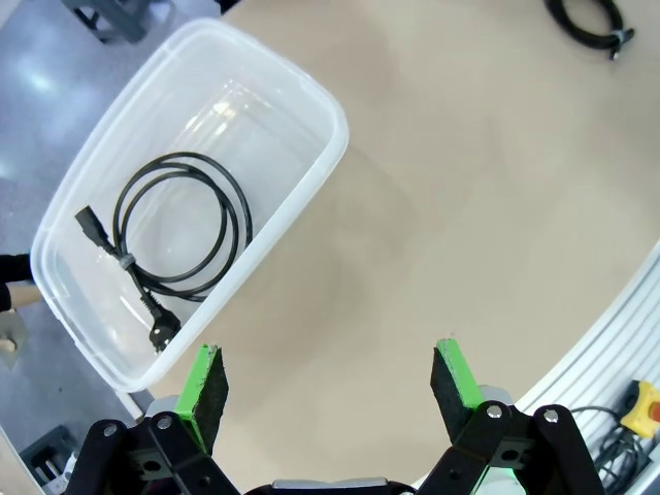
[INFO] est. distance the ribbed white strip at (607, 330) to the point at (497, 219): 0.336 m
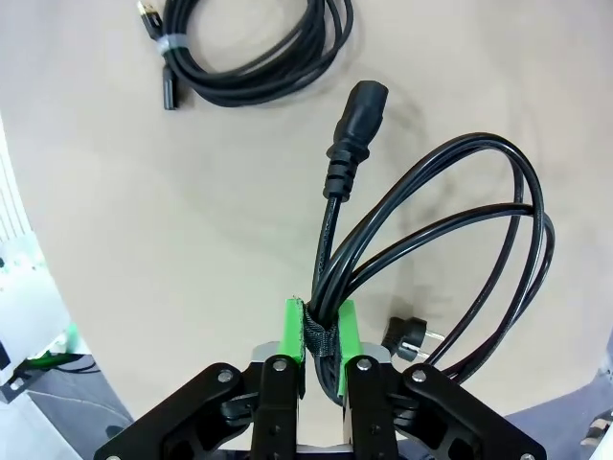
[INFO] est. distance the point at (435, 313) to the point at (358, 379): 0.206 m
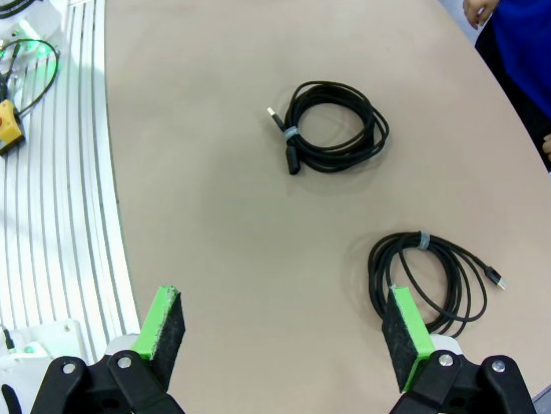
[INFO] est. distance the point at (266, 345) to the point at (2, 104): 0.660 m
